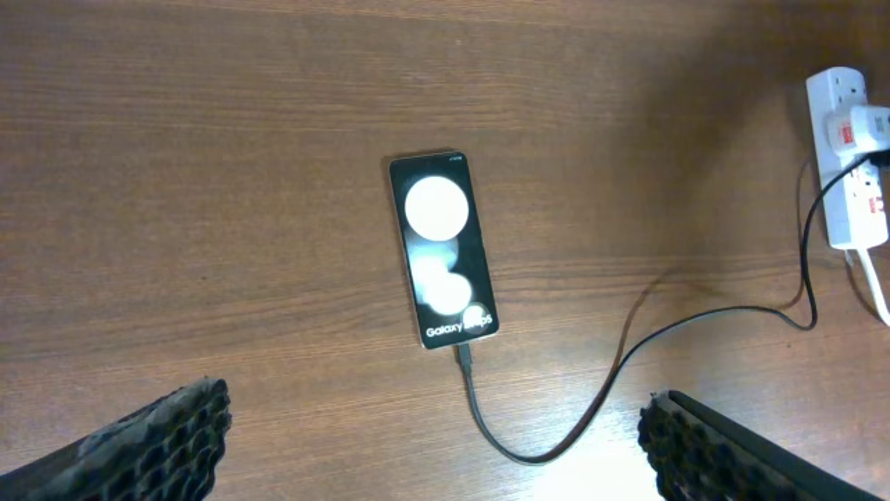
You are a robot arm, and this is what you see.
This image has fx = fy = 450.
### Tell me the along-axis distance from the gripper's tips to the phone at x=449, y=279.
272 mm

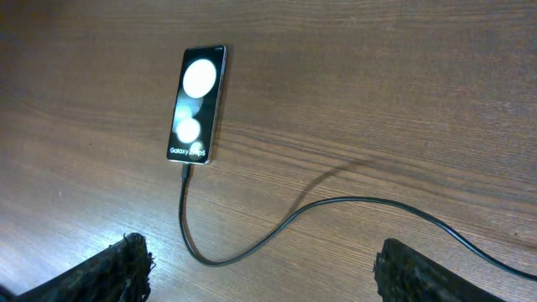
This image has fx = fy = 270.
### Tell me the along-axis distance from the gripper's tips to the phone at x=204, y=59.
330 mm

